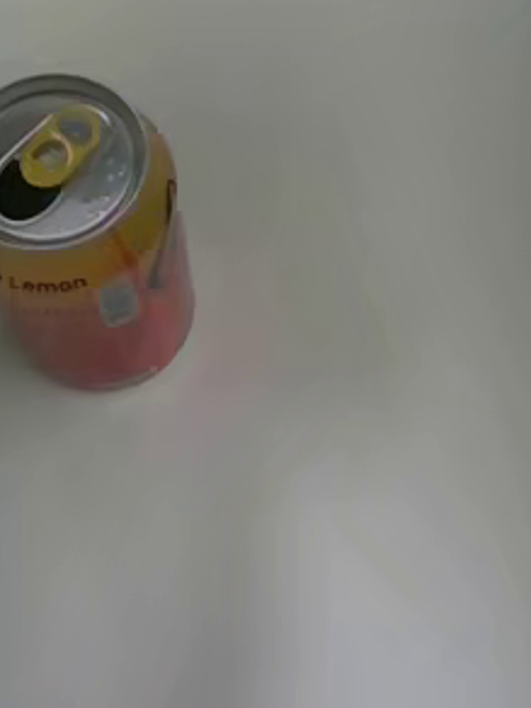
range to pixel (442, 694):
0.329 m
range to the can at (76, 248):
0.247 m
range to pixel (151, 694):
0.329 m
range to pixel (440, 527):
0.345 m
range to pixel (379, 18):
0.412 m
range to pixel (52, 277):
0.253 m
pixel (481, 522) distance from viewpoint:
0.345 m
